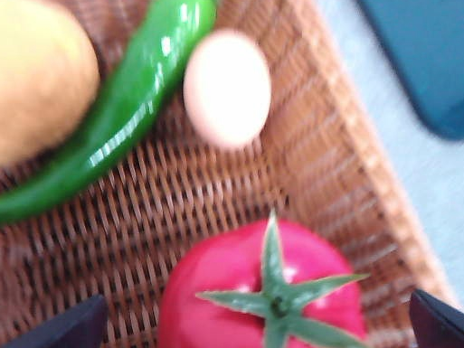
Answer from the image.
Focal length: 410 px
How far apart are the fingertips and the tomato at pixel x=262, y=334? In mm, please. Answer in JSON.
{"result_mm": 13}
